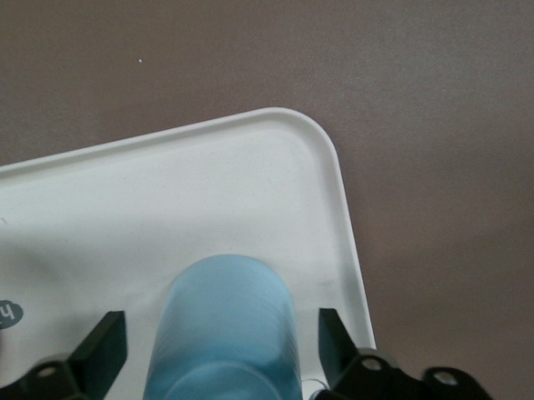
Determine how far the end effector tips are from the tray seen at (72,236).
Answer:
The Euclidean distance from the gripper fingertips to the tray seen at (72,236) is 9.7 centimetres.
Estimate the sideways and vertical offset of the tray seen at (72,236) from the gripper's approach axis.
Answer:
To line the gripper up with the tray seen at (72,236) in its own frame, it should move 8.6 centimetres left and 3.1 centimetres up.
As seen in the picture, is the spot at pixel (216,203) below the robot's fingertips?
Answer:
No.
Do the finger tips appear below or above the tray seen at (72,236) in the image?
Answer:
In the image, the finger tips are below the tray seen at (72,236).
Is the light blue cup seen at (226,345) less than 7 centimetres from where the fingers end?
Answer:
yes
